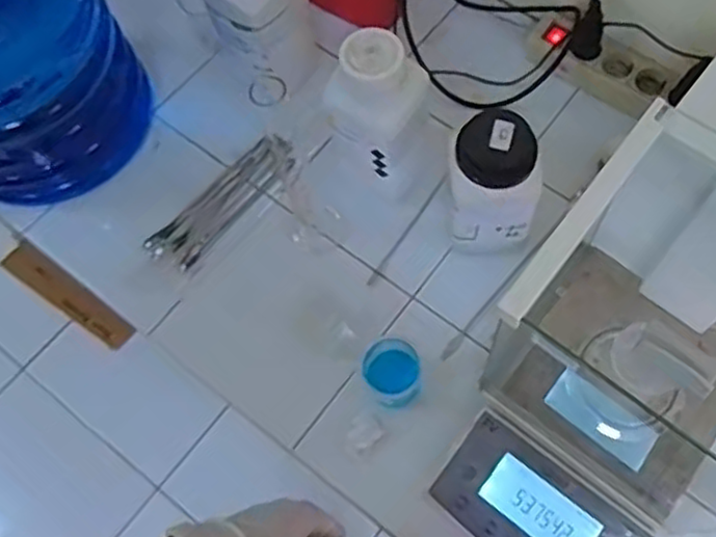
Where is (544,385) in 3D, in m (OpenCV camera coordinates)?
(0.181, 0.113, 0.691)

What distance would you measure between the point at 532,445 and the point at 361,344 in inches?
7.85

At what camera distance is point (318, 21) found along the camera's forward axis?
0.85 meters

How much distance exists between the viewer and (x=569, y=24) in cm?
84.1

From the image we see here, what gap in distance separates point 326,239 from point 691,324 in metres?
0.39

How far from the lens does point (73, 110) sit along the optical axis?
0.77 m

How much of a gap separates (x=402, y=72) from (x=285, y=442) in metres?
0.38

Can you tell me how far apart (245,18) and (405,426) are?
0.46 metres

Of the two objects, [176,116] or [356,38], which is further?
[176,116]

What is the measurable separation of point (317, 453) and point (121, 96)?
434 mm

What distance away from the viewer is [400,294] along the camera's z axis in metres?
0.79

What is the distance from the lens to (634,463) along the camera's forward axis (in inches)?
25.89

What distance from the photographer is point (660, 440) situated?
663 millimetres

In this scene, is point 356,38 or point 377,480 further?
point 377,480

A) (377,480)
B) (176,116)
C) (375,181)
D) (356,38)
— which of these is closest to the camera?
(356,38)

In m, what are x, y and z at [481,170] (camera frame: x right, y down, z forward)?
(0.115, -0.091, 0.654)

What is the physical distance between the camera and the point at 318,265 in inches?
31.30

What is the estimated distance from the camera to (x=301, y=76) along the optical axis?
889 mm

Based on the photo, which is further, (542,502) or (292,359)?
(292,359)

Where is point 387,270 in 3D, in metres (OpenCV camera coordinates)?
(0.034, 0.001, 0.798)

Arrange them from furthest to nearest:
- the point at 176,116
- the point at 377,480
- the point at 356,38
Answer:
1. the point at 176,116
2. the point at 377,480
3. the point at 356,38

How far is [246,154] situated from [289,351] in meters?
0.24

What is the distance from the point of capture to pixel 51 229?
905 mm
